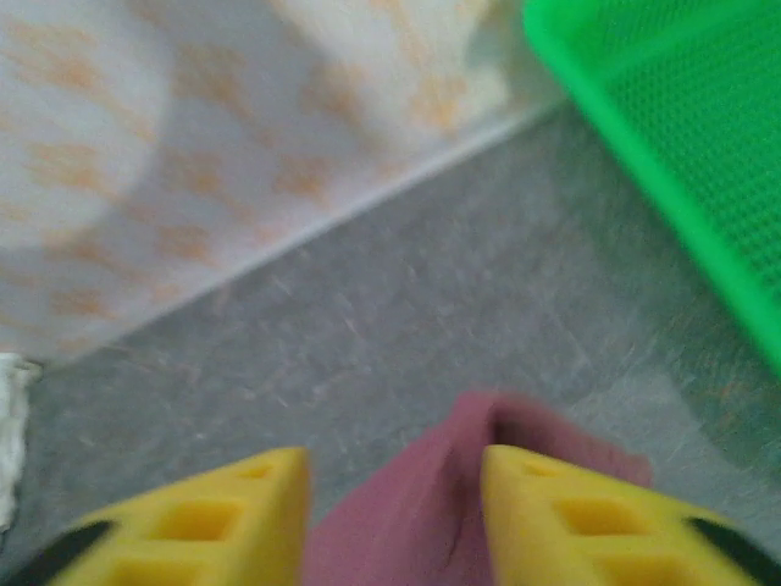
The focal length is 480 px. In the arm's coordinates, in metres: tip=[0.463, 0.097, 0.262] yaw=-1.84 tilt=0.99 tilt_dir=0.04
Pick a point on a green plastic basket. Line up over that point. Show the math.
Green plastic basket: pixel (683, 133)
Where the gripper would land: (558, 508)
Offset right in the image ≈ 0.128 m
Offset up in the image ≈ 0.253 m
Image right, in the arm's axes = (cos(yaw), sin(yaw)) = (cos(-1.84), sin(-1.84)) = (-0.266, -0.964)
Image up, in the arm's axes = (-sin(yaw), cos(yaw)) = (0.964, -0.266)
Move = offset right × image right + offset up × image up = 0.128 × (-0.266, -0.964) + 0.253 × (0.964, -0.266) = (0.210, -0.191) m
New position = tip + move = (0.463, 0.097) + (0.210, -0.191) = (0.673, -0.094) m
Distance to move = √(0.210² + (-0.191)²) = 0.284 m
Lined up before the move (within 0.02 m)? 0.284 ≥ 0.02, so no
